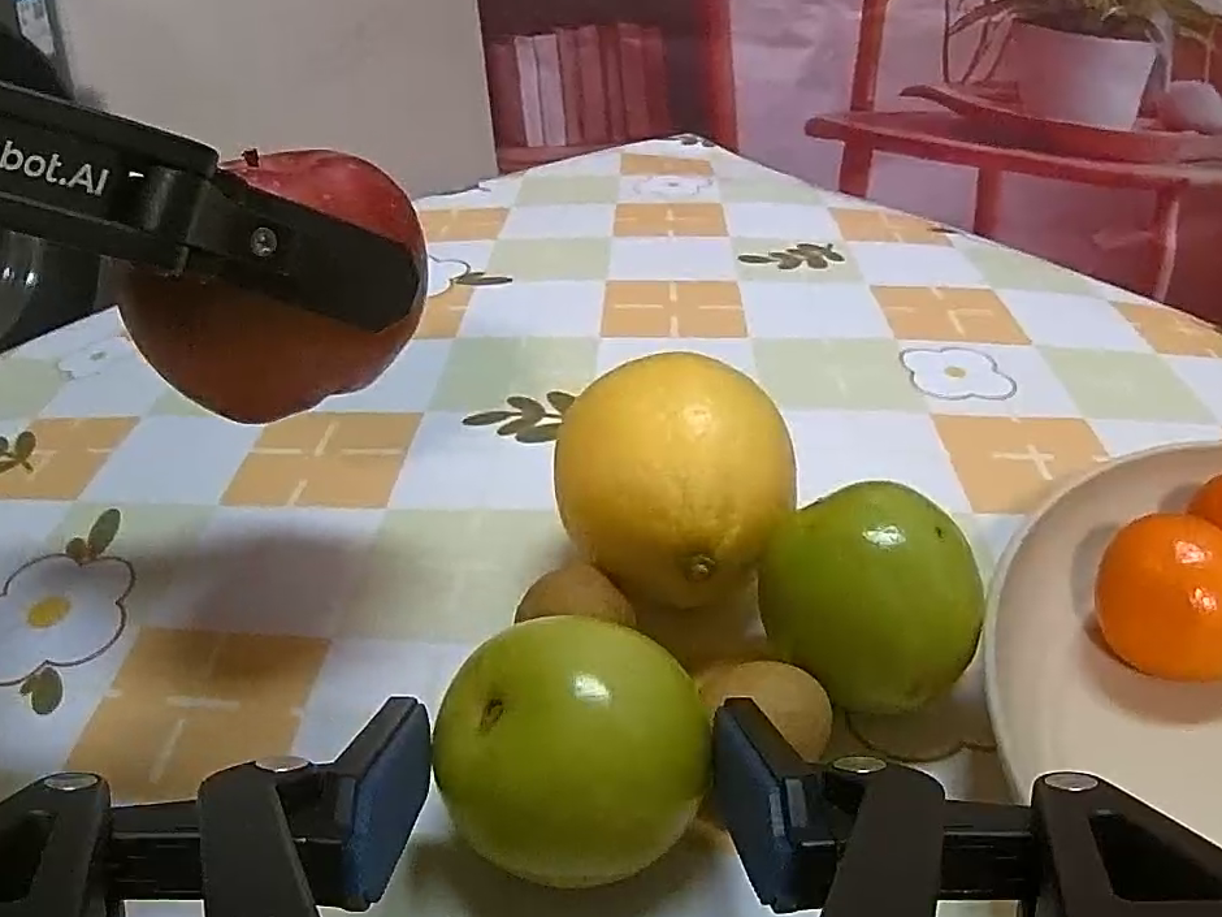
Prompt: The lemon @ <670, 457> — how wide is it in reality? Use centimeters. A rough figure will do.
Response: 5 cm

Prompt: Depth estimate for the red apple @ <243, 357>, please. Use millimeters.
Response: 187 mm

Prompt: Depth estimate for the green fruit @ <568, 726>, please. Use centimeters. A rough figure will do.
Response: 13 cm

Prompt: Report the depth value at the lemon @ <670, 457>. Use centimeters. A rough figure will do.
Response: 20 cm

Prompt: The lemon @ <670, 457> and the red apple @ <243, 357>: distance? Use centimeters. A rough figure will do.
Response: 9 cm

